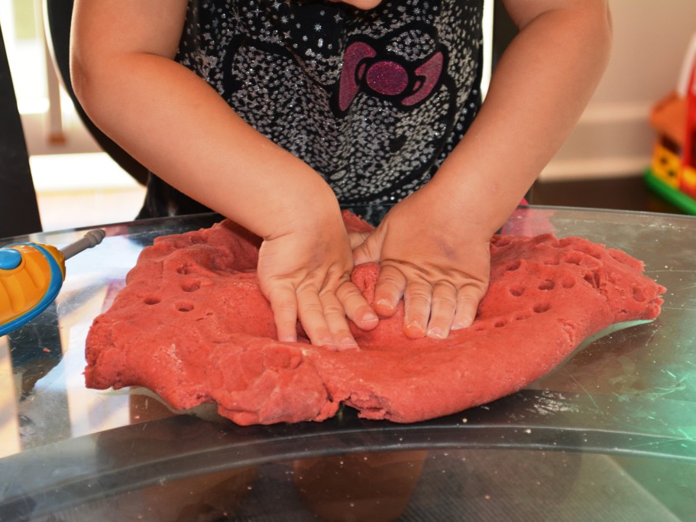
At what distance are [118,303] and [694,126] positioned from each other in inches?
72.9

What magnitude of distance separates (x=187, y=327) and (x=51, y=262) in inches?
6.4

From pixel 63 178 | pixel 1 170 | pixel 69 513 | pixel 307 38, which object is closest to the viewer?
pixel 69 513

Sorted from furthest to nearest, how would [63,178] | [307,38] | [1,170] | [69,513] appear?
1. [63,178]
2. [1,170]
3. [307,38]
4. [69,513]

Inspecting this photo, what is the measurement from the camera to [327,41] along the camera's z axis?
741 millimetres

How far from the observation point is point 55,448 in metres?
0.51

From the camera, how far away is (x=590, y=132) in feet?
7.80

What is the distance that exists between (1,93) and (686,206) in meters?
1.73

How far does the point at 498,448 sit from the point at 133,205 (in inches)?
71.3

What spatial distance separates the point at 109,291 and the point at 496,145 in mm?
352

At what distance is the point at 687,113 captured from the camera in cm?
208

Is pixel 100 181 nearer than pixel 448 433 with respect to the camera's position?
No

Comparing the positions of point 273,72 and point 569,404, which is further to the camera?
point 273,72

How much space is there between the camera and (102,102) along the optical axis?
0.65 meters

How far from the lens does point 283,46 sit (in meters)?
0.76

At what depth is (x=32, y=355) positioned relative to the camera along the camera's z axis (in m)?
0.61

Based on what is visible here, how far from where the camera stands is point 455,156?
0.69 metres

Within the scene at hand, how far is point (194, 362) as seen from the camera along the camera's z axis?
0.54 metres

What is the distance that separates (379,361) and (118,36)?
332mm

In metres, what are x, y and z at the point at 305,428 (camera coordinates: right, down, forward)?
(-0.03, 0.11, 0.52)

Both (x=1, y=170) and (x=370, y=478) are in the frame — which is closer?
(x=370, y=478)

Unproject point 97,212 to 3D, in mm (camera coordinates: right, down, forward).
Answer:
(-648, -127, 2110)

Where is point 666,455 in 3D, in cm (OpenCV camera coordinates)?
(20, 12, 50)
